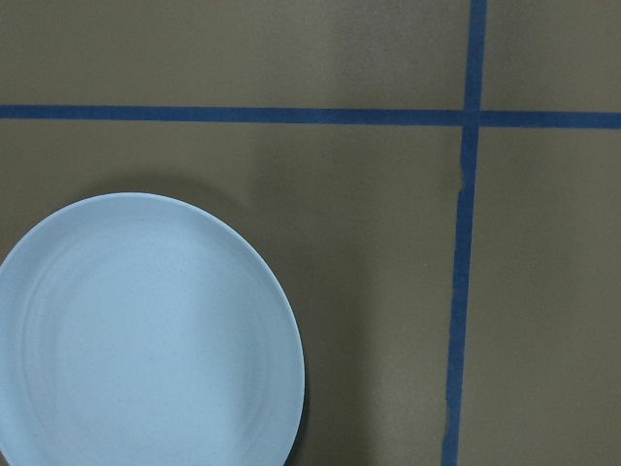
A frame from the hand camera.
Operator: 760 mm: is point (92, 82) farther than that from the camera? Answer yes or no.
Robot: no
Operator: Which lies at a shorter distance from the camera: point (605, 27) or point (7, 161)?
Robot: In the comparison between point (605, 27) and point (7, 161), the closer to the camera is point (605, 27).
Operator: Camera-to-point (103, 155) range?
Robot: The camera depth at point (103, 155) is 316 mm.
Operator: Point (191, 129) — depth?
Robot: As far as I can tell, point (191, 129) is 307 mm from the camera.
Operator: What's the distance to point (56, 223) from the camera position?
Robot: Point (56, 223) appears at a camera distance of 296 mm.
Operator: How far does the camera sit from point (182, 40)?
Robot: Point (182, 40) sits 306 mm from the camera.
